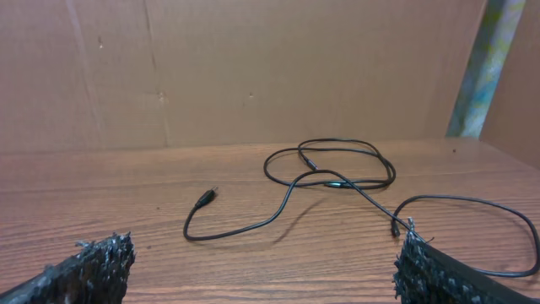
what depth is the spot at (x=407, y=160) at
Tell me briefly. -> About 55.6 centimeters.
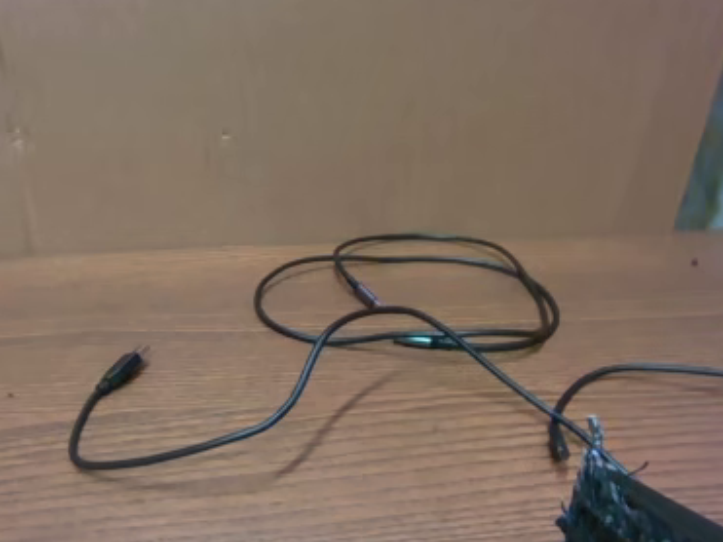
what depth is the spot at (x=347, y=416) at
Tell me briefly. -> About 40.1 centimeters.
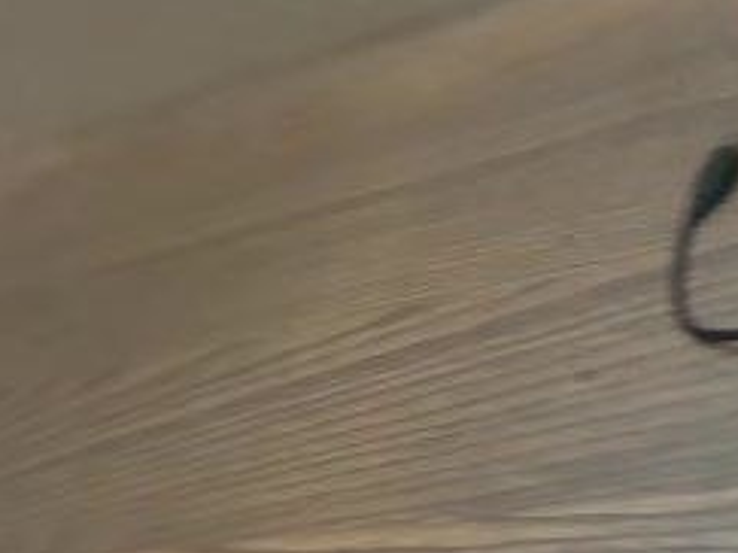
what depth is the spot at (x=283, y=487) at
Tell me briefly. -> About 44.3 centimeters.
